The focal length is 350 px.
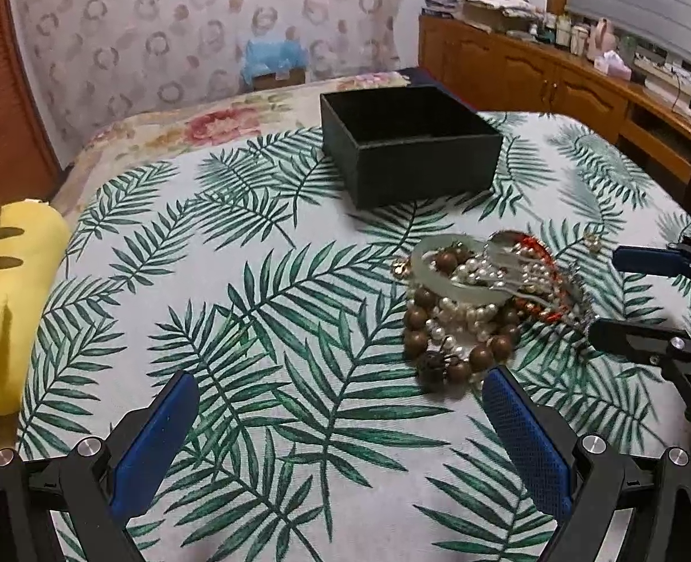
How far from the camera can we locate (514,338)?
7.09 inches

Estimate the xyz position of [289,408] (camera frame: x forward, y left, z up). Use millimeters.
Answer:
(171, 29, -65)

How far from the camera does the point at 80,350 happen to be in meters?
0.19

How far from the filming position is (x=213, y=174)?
322mm

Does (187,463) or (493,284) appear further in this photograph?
(493,284)

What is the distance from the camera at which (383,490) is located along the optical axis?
142mm

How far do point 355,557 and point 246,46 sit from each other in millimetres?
2199

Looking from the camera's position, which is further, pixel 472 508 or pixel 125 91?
pixel 125 91

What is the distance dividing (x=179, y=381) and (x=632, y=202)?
433mm

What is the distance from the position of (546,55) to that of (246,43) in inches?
62.68

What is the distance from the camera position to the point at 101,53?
1.30m

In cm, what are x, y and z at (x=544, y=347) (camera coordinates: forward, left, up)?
(18.7, -12.1, -4.1)

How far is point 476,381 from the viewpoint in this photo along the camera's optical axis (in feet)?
0.57

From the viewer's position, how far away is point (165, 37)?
1.41m

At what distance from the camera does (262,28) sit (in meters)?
1.61

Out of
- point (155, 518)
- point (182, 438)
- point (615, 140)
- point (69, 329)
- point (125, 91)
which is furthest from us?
point (125, 91)

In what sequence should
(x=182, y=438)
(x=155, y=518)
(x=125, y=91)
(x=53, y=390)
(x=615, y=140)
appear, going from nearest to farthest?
(x=182, y=438), (x=155, y=518), (x=53, y=390), (x=615, y=140), (x=125, y=91)

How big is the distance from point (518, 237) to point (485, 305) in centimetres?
7.6

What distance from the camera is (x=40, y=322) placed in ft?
0.67

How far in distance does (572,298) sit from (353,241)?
15.7 cm

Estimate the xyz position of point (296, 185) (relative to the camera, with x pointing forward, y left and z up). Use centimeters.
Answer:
(30.1, 4.3, 8.4)

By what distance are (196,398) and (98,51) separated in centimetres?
219.8
